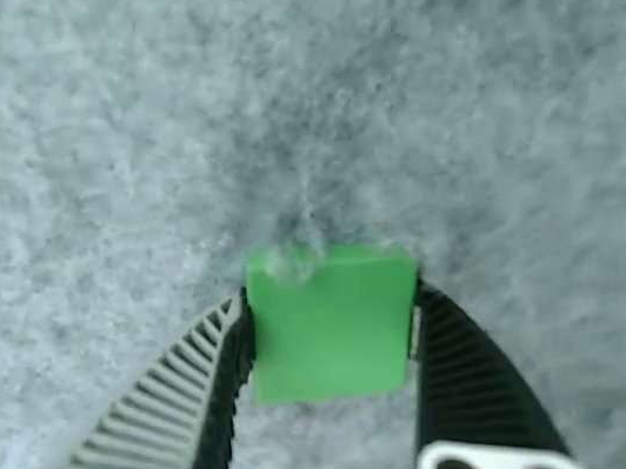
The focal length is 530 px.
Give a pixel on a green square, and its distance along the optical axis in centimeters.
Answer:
(330,321), 11.6 centimeters

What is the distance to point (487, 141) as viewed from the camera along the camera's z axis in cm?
10.6

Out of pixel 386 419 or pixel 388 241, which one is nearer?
pixel 388 241

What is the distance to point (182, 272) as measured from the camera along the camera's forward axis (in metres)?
0.12

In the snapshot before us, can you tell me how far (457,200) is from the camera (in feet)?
0.36

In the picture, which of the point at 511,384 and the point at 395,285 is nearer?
the point at 511,384

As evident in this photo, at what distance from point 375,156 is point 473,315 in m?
0.05

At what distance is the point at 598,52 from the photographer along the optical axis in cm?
10.0

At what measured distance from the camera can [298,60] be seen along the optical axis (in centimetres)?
9.8

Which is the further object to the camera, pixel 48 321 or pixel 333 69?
pixel 48 321

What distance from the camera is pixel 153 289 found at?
118 mm

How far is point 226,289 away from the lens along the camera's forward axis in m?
0.12

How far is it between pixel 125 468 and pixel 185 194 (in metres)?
0.05

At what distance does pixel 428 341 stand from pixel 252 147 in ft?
0.17

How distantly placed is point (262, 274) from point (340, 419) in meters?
0.05

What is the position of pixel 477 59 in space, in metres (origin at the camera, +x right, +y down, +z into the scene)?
(0.030, -0.033, 0.099)

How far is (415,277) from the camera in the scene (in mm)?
116

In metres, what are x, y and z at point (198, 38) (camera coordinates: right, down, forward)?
(-0.021, -0.035, 0.096)
